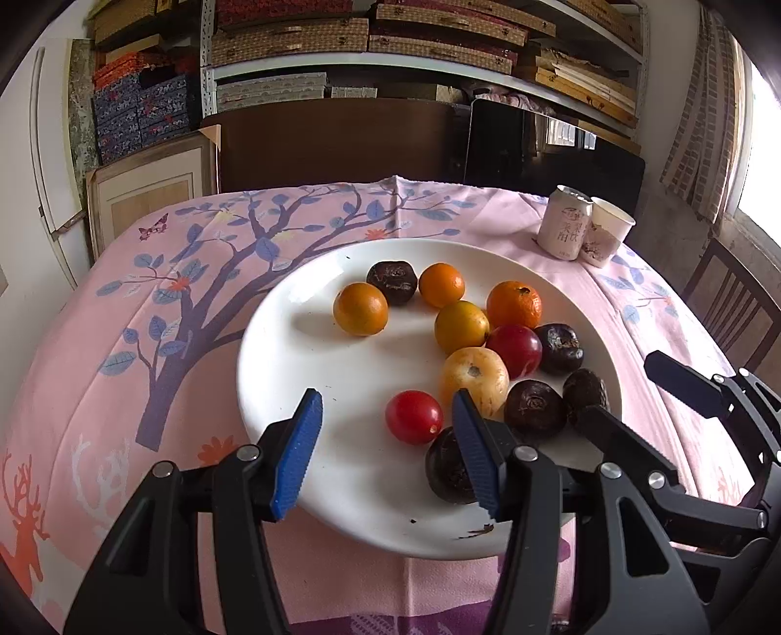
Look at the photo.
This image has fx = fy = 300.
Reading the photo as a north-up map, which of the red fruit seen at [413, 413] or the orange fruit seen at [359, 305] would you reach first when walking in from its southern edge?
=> The red fruit
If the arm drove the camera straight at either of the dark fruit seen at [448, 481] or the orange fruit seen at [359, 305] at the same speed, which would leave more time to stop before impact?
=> The orange fruit
